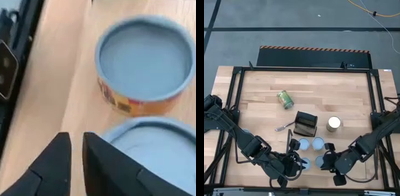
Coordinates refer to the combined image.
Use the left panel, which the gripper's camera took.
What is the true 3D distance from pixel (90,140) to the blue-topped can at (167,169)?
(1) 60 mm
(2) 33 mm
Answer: (1) 60 mm
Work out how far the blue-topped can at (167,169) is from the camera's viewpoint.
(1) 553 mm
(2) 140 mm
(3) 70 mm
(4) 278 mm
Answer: (2) 140 mm
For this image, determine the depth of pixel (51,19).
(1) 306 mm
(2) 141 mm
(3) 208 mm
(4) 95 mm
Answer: (1) 306 mm
